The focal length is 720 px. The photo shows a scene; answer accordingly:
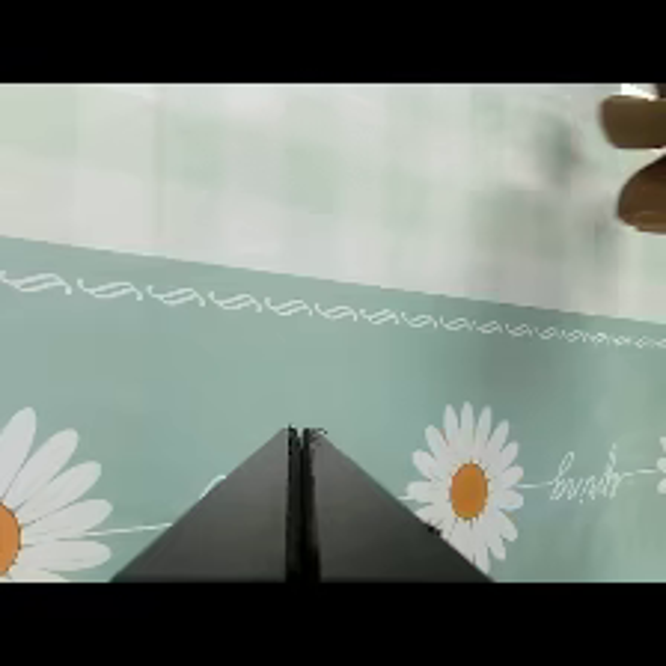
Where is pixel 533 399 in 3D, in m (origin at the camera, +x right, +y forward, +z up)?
(0.166, 0.530, -0.041)

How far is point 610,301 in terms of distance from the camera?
599mm

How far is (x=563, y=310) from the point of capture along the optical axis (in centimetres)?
55.9

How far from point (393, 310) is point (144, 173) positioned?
0.584 ft

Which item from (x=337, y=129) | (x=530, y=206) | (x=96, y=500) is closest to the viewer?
(x=96, y=500)

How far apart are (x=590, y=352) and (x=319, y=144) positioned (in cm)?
29.9

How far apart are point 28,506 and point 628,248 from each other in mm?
529

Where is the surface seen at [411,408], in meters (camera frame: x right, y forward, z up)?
(0.065, 0.455, -0.041)

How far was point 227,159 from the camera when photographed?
0.381 meters

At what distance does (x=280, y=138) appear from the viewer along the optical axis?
0.402m

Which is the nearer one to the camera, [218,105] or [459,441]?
[218,105]

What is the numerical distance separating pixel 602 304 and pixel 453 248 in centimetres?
18.2

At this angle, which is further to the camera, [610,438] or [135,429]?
[610,438]

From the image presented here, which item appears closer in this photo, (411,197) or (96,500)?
(96,500)

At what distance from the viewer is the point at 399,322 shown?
1.483 ft

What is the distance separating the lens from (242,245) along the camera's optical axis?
38.5cm

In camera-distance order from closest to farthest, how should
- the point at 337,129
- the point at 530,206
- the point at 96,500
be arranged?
1. the point at 96,500
2. the point at 337,129
3. the point at 530,206

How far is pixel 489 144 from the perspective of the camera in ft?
1.681

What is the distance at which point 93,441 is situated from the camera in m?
0.330

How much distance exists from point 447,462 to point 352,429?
0.281 ft

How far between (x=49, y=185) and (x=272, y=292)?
128 millimetres

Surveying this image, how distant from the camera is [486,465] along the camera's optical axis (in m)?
0.495

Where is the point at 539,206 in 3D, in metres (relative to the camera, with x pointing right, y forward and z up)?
(0.175, 0.546, 0.105)
